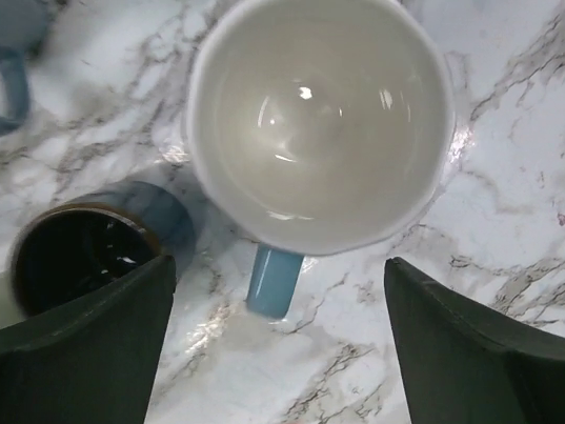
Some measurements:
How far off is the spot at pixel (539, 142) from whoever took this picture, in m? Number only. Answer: 0.238
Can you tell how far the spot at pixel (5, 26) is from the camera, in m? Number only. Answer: 0.176
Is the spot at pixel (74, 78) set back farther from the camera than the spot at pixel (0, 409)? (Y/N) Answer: Y
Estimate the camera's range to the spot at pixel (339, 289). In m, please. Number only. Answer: 0.256
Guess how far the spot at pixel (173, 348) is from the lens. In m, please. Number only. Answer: 0.262
